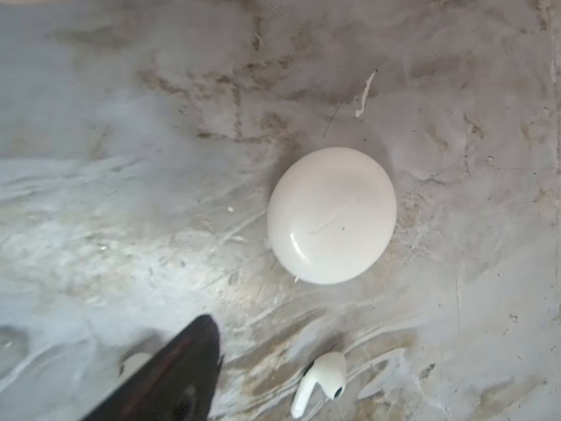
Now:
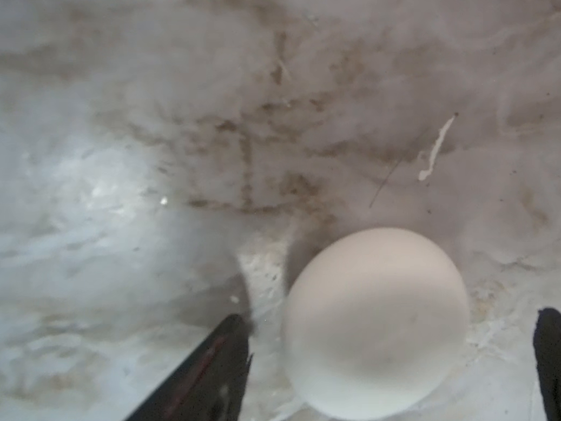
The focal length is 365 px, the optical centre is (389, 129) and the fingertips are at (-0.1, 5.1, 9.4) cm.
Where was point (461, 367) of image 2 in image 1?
[400, 265]
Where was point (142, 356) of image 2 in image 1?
[163, 258]
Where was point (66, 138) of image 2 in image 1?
[115, 89]
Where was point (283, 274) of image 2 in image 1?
[264, 189]
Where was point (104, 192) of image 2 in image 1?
[140, 128]
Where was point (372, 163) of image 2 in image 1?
[322, 105]
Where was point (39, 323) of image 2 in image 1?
[88, 231]
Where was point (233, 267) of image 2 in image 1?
[229, 184]
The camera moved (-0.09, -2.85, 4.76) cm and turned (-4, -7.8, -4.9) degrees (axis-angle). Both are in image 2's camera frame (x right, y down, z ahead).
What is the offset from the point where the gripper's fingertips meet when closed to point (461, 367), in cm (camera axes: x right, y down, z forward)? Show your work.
In image 1: (400, 265)
Lens distortion: small
Without the rotation = (400, 265) rotated by (4, 7.8, 4.9) degrees = (439, 241)
Disparity in y = 241 - 367 = -126 px
Pixels from centre = 241 - 129 = 112 px
Depth = (focal length · move down - pixels from centre · move ahead) / disparity = (365 · (-2.85) - 112 · 4.76) / (-126) = (-1040.25 - 533.12) / (-126) = -1573.37 / (-126) = 12.5 cm
Right of the camera ≈ 2.5 cm
Down from the camera ≈ 7.6 cm
From the fingertips = (right, down, depth) - fingertips = (2.5, 7.6, 12.5) - (-0.1, 5.1, 9.4) = (2.6, 2.5, 3.1) cm
Between the fingers? no
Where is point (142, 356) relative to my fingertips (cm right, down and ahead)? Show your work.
In image 1: (163, 258)
Lens distortion: small
Without the rotation = (163, 258) rotated by (4, 7.8, 4.9) degrees = (222, 206)
Disparity in y = 206 - 356 = -150 px
Pixels from centre = 206 - 129 = 77 px
Depth = (focal length · move down - pixels from centre · move ahead) / disparity = (365 · (-2.85) - 77 · 4.76) / (-150) = (-1040.25 - 366.52) / (-150) = -1406.77 / (-150) = 9.4 cm
Right of the camera ≈ -6.4 cm
Down from the camera ≈ 5.5 cm
From the fingertips = (right, down, depth) - fingertips = (-6.4, 5.5, 9.4) - (-0.1, 5.1, 9.4) = (-6.3, 0.4, 0.0) cm
Between the fingers? no
